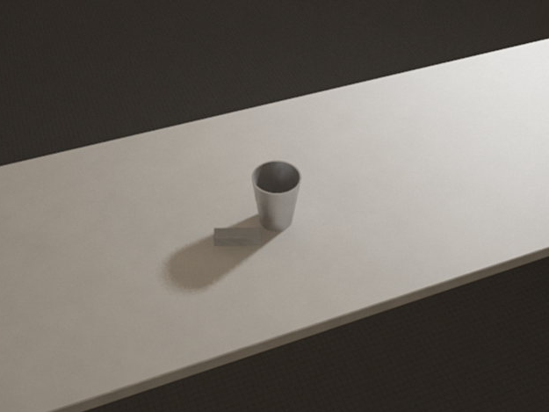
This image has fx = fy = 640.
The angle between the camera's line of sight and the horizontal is 46°.
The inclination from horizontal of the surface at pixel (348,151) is 0°.
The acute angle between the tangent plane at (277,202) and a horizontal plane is 83°.
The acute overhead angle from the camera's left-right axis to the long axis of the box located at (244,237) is 2°.
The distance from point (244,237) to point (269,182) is 11 cm.
